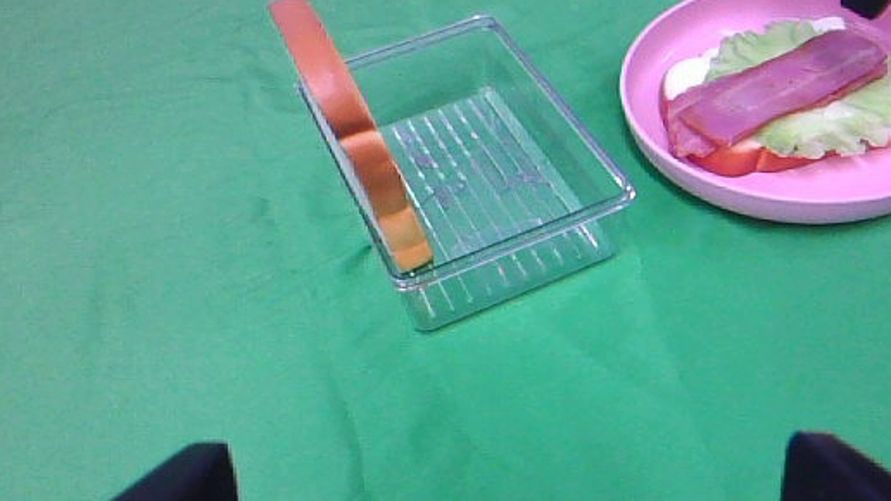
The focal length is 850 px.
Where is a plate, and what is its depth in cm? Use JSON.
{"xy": [879, 182], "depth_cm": 48.5}
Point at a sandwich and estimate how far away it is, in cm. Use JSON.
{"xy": [795, 94], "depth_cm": 48.2}
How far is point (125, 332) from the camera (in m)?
0.464
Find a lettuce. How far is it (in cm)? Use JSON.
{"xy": [860, 121], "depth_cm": 48.7}
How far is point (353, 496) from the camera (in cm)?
38.9
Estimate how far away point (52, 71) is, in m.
0.630
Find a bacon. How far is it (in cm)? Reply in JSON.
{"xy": [722, 111], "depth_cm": 48.9}
